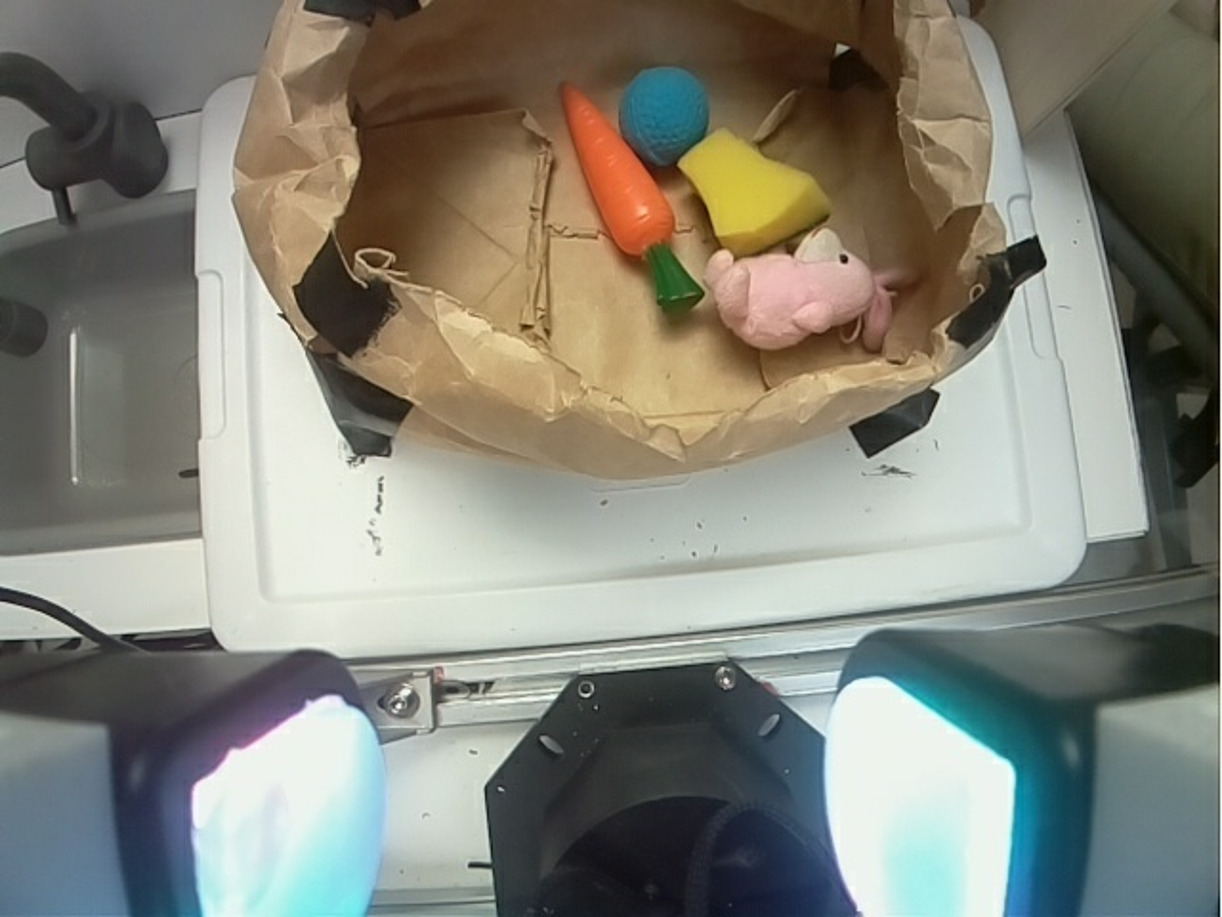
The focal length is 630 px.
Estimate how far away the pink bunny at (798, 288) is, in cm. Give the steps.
True span ~ 3.9 cm
Endpoints: (797, 343), (799, 248)
Apparent span = sqrt((799 - 797)**2 + (343 - 248)**2) = 95 px
Depth = focal length * true span / apparent span = 630 * 3.9 / 95 = 25.9 cm
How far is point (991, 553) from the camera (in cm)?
26.6
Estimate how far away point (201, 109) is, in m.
0.311
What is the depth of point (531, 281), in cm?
28.0
